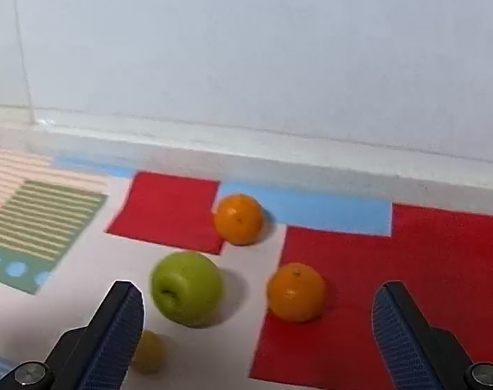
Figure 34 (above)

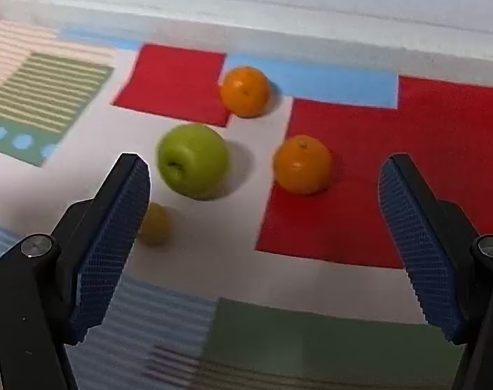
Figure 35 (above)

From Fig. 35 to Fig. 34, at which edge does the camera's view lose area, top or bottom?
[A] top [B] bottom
[B]
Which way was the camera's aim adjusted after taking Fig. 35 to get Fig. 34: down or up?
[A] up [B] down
[A]
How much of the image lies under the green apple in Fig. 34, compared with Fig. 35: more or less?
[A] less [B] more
[A]
